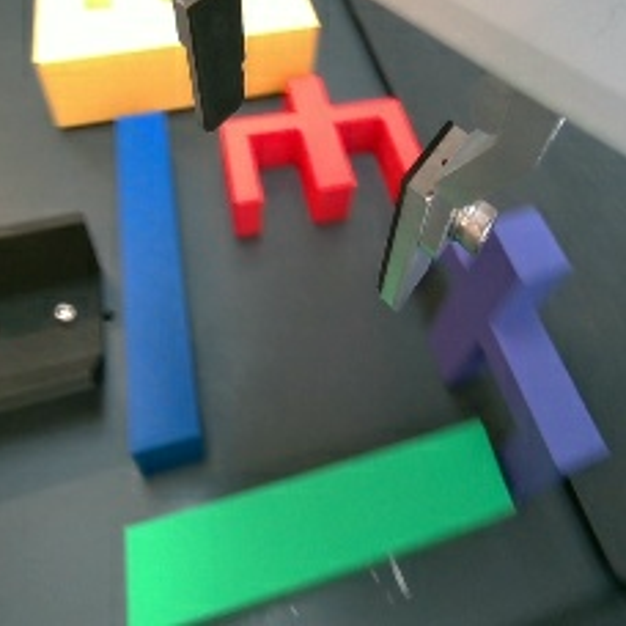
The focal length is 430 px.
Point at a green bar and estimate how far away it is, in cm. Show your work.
Location: (248, 550)
Opposite edges: (127, 586), (499, 470)
Apparent span = sqrt((499 - 127)^2 + (586 - 470)^2) = 390 px
Physical span ≈ 19.9 cm
Distance = focal length * physical span / apparent span = 430 * 19.9 / 390 = 21.9 cm
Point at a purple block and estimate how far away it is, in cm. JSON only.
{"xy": [492, 317], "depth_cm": 23.7}
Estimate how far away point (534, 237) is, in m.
0.226
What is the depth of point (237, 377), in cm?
28.6
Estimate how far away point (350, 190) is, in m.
0.333
